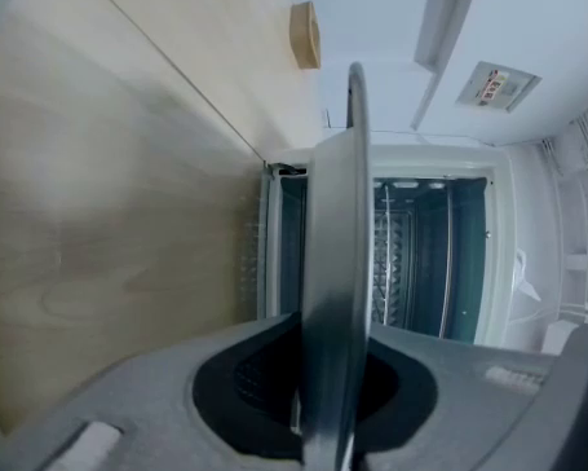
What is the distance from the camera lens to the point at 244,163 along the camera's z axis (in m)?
0.193

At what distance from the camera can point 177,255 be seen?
0.397 feet

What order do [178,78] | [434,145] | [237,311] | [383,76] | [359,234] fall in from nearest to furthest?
[359,234] → [178,78] → [434,145] → [237,311] → [383,76]

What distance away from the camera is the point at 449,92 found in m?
0.904

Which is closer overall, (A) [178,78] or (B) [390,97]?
(A) [178,78]

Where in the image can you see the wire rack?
[388,265]

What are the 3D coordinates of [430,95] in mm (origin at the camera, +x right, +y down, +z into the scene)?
(972, -996, 996)

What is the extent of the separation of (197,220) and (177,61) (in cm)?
11.4

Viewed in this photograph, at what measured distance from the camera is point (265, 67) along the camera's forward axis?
213 mm

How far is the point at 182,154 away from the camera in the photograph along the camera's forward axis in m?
0.118

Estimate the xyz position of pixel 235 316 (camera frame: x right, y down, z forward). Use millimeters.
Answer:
(-57, 79, 184)

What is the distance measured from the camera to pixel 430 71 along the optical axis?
838 millimetres

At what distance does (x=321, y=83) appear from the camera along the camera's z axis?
3.848 feet

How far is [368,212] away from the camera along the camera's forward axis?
6.6 centimetres

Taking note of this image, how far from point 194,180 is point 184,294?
80 millimetres

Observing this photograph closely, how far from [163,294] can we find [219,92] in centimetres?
16.3

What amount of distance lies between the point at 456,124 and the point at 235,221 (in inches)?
78.83

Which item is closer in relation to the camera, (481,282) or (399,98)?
(481,282)
